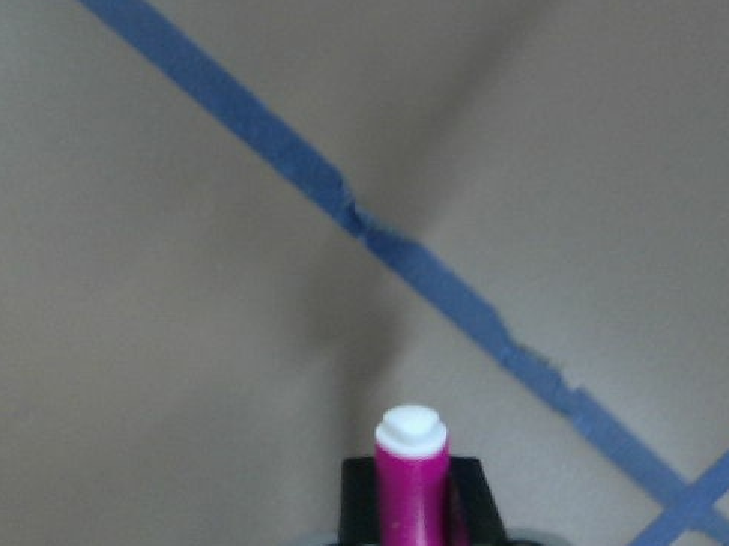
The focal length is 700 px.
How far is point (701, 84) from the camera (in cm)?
16.8
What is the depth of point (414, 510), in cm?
13.8
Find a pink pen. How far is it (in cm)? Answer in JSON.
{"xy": [412, 522], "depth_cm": 12.8}
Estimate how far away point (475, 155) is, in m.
0.171
